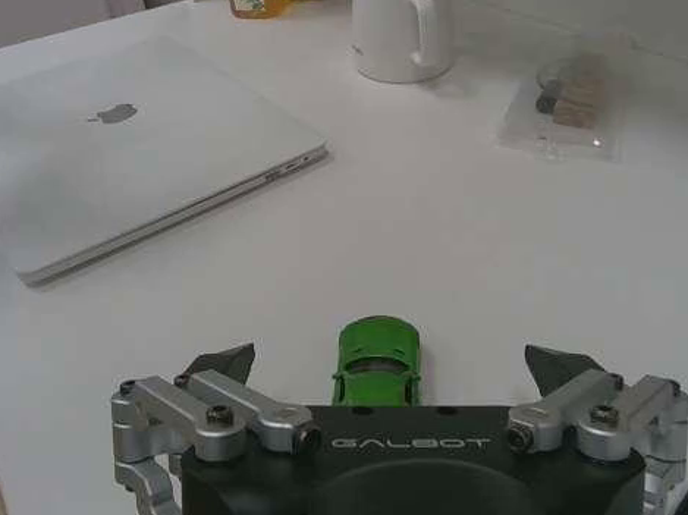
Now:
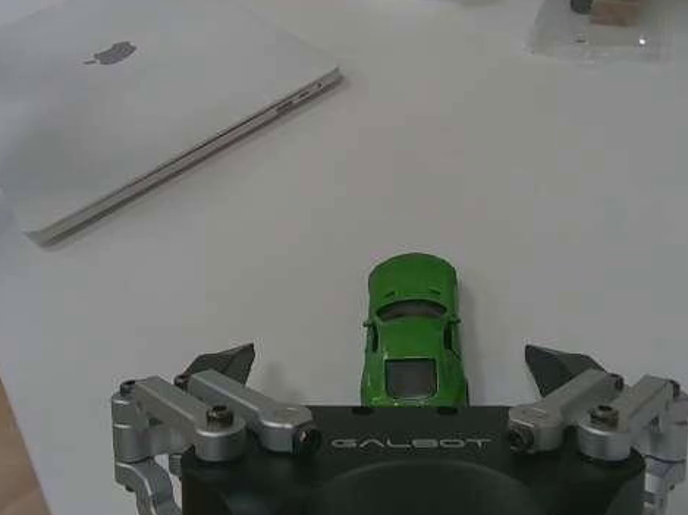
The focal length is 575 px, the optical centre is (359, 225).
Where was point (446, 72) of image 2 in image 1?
[422, 156]
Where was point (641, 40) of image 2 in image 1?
[596, 141]
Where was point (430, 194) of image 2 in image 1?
[401, 264]
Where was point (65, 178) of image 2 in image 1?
[60, 224]
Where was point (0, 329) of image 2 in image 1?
out of view
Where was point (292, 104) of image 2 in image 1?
[280, 174]
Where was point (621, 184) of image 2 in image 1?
[572, 266]
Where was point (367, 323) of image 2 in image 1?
[336, 376]
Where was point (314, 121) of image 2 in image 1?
[299, 190]
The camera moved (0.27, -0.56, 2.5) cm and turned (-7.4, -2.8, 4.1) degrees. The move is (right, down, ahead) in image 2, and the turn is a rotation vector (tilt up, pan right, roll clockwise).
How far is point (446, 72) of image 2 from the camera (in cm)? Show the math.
Match in image 1: (422, 156)
Lens distortion: small
Without the rotation = (422, 156) rotated by (7.4, 2.8, -4.1) degrees = (445, 73)
Parallax in x = 445 - 446 = -1 px, too small to triangulate
Estimated depth ~ 34.8 cm
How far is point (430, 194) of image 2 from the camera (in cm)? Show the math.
Match in image 1: (401, 264)
Lens distortion: small
Without the rotation = (401, 264) rotated by (7.4, 2.8, -4.1) degrees = (429, 186)
Parallax in y = 186 - 194 = -8 px, too small to triangulate
Estimated depth ~ 27.8 cm
